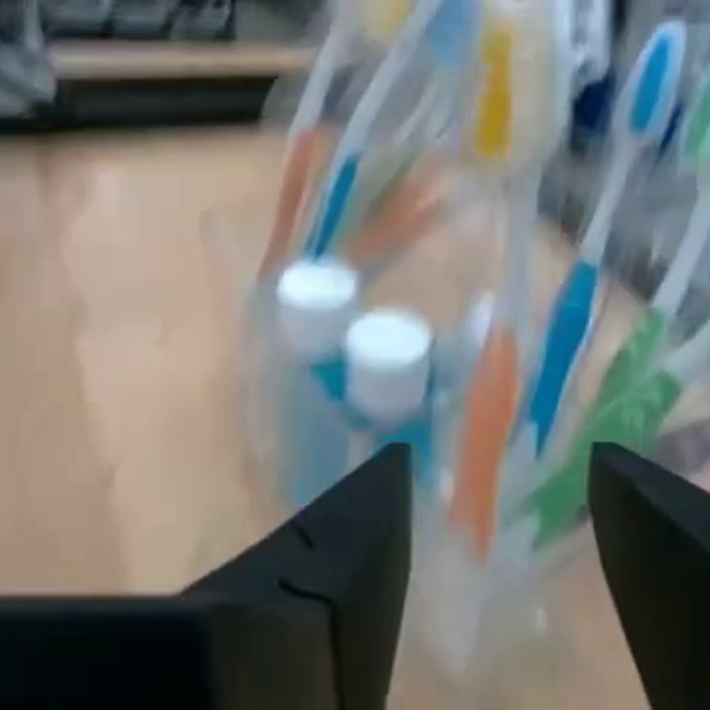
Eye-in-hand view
Operator: Can you confirm the jaws are lined up with the white cap @ (389, 334) to within 4 centimetres?
Robot: yep
Operator: Relative to the gripper's current aim, how far over and up or down is the blue-bristled toothbrush @ (647, 95)?
Robot: 4.1 centimetres to the right; 6.1 centimetres up
Operator: What's the range from the camera to the blue-bristled toothbrush @ (647, 95)?
Robot: approx. 15.7 centimetres
